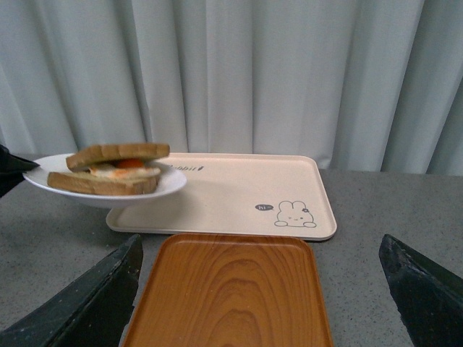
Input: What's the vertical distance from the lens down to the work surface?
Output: 0.313 m
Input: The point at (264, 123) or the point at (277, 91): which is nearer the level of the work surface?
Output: the point at (264, 123)
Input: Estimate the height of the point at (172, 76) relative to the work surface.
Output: 0.195 m
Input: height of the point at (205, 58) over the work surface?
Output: 0.227 m
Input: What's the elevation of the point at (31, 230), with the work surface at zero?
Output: 0.000 m
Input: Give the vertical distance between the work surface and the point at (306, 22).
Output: 0.289 m
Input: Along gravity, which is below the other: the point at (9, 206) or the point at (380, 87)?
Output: the point at (9, 206)
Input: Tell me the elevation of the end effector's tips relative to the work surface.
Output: 0.243 m
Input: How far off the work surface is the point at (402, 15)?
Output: 0.299 m
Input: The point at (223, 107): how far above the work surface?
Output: 0.134 m
